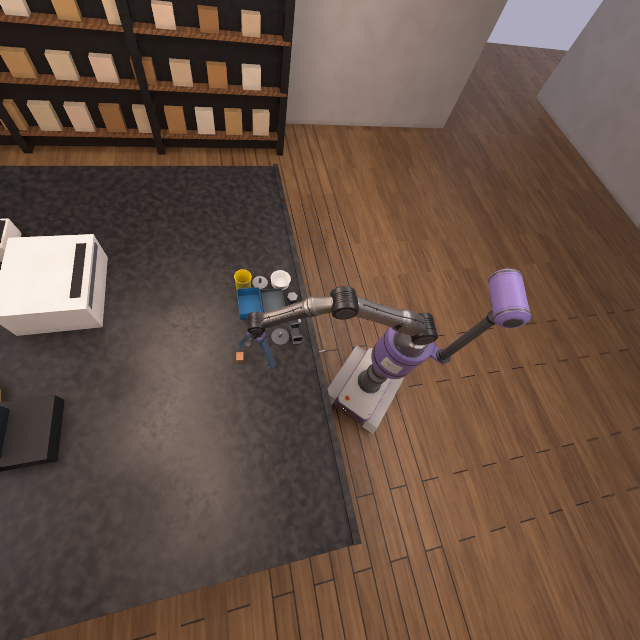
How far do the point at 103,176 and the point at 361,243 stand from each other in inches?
94.97

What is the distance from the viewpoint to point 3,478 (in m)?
1.559

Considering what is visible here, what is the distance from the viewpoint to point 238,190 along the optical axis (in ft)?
8.601

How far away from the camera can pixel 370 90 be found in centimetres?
434.5

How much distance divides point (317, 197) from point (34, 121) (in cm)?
293.1

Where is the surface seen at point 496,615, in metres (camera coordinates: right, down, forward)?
(1.234, 2.065, 2.376)

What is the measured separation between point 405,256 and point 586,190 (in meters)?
3.375

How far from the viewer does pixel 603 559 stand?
266.3 cm

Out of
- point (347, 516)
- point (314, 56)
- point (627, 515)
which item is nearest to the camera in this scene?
point (347, 516)

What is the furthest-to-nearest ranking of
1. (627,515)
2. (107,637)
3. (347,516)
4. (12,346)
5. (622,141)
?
1. (622,141)
2. (627,515)
3. (107,637)
4. (12,346)
5. (347,516)

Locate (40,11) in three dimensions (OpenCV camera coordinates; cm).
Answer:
(-222.5, -245.6, 270.6)

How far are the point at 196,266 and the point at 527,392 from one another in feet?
10.311

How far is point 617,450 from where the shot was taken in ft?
10.222

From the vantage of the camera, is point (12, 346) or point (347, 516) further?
point (12, 346)

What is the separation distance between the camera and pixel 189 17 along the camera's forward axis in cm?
292.7

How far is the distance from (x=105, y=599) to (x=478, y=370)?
311.4 centimetres

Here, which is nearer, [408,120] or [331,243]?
[331,243]

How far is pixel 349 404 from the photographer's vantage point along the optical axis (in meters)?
2.650

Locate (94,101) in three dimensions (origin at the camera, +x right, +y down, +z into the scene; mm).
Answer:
(-2219, -2150, 3345)

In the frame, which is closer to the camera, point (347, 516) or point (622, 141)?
point (347, 516)

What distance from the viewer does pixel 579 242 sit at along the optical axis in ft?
14.390

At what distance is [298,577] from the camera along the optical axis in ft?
7.506

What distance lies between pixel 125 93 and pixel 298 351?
3251mm
